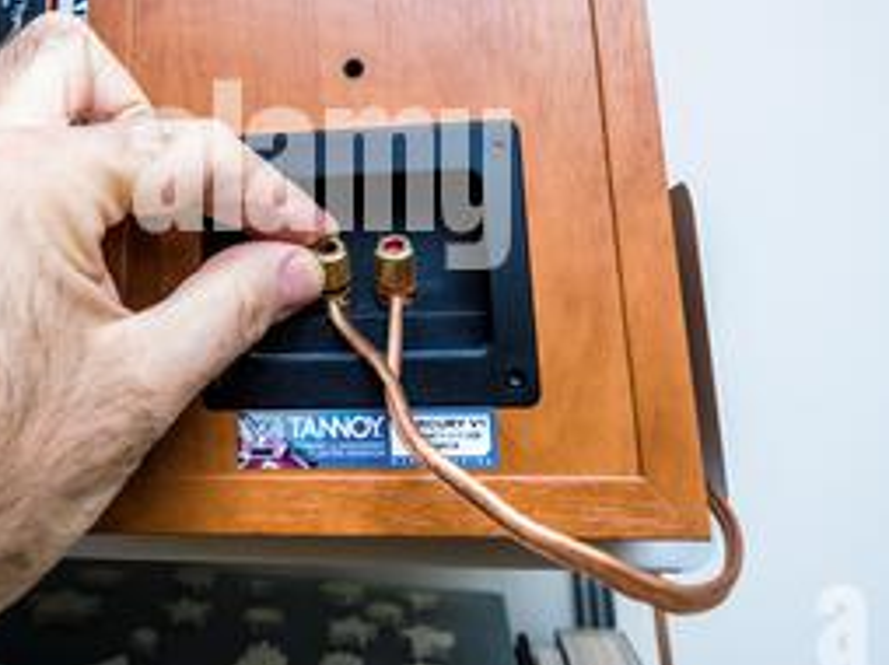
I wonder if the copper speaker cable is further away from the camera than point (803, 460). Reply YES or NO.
NO
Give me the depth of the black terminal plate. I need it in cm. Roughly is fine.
28 centimetres
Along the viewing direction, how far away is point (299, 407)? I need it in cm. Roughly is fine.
27 centimetres
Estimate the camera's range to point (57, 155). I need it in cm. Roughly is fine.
26 centimetres
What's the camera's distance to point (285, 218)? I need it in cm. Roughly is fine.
27 centimetres
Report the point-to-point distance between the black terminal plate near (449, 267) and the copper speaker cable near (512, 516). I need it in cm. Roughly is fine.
7 centimetres
